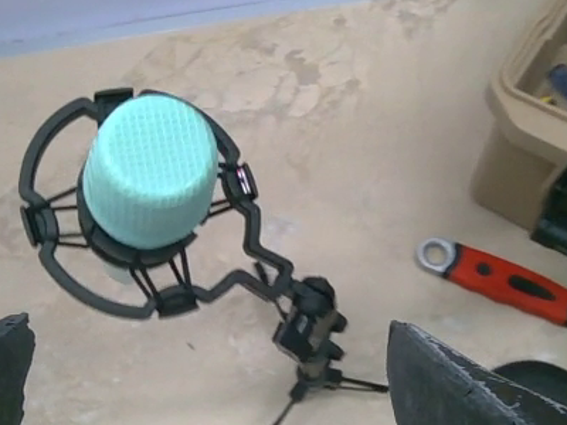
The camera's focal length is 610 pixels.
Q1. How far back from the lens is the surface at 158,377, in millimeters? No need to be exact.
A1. 507 mm

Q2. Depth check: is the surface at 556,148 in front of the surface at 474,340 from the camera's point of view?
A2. yes

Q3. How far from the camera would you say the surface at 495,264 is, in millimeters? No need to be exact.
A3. 521 mm

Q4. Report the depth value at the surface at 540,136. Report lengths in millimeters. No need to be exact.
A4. 388 mm

